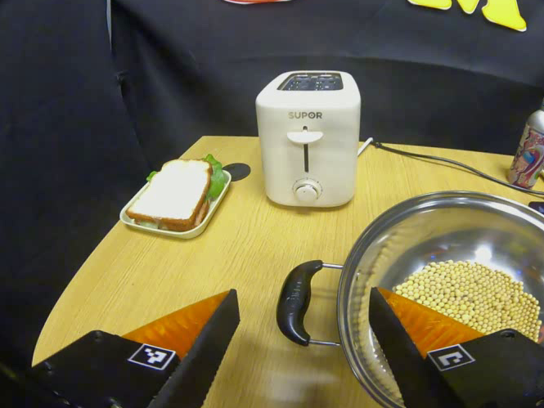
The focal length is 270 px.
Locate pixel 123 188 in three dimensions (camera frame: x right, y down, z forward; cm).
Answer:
(-39.6, -3.8, 61.1)

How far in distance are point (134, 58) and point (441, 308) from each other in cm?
77.9

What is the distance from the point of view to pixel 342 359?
0.17 meters

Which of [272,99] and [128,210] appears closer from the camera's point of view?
[272,99]

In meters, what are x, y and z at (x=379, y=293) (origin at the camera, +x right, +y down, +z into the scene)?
(0.060, 0.061, 0.135)

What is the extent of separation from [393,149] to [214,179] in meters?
0.32

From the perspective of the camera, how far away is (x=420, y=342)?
0.08 metres

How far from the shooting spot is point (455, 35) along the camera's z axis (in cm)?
35.1

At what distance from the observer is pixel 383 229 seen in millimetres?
204

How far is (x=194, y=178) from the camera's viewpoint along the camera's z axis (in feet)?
1.12

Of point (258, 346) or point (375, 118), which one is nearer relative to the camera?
point (258, 346)

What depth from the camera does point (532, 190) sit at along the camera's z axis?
27.8cm

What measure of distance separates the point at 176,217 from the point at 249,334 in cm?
16.6

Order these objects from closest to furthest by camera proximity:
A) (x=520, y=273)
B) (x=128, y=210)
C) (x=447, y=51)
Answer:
(x=520, y=273) → (x=128, y=210) → (x=447, y=51)

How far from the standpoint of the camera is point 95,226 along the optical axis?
0.56 metres

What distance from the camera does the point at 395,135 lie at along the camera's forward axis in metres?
0.54

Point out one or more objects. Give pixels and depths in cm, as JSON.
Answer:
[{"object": "pot", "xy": [486, 254], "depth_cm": 20.6}]

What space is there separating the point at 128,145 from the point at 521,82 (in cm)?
102.7
